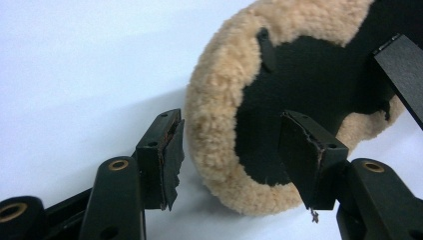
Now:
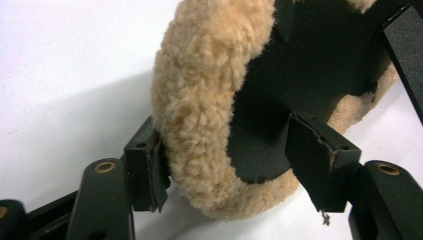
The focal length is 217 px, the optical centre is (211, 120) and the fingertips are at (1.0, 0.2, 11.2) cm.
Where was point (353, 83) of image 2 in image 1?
[356, 102]
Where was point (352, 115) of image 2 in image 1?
[360, 130]
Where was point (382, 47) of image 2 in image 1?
[380, 71]
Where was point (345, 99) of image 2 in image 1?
[350, 116]
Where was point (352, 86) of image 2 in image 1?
[356, 105]
